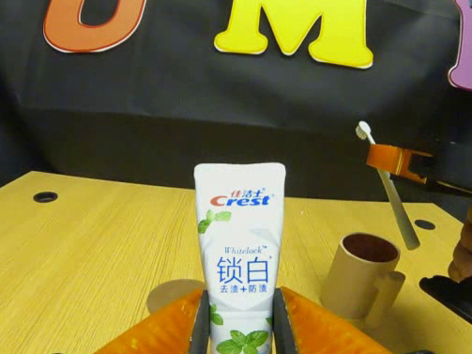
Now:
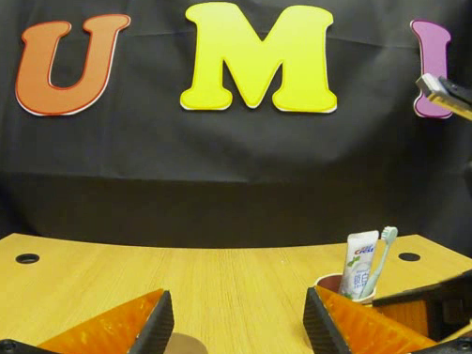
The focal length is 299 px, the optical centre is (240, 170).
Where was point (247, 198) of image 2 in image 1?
[273, 146]
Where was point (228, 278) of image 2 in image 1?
hidden
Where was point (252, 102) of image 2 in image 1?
[288, 50]
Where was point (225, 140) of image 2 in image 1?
[257, 84]
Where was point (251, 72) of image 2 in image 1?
[289, 21]
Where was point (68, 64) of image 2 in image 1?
[100, 4]
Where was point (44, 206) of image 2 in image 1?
[66, 144]
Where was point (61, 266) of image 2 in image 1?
[79, 205]
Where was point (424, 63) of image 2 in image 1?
[463, 34]
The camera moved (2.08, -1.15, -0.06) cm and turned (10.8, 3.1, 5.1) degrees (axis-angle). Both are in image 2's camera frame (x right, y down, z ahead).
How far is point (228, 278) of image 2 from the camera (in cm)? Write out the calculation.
Match in image 1: hidden, so can't triangulate
Depth by eye ≈ 51.0 cm
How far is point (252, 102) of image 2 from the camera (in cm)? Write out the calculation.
Match in image 1: (288, 50)
Lens distortion: too large to triangulate
Depth by eye ≈ 61.9 cm
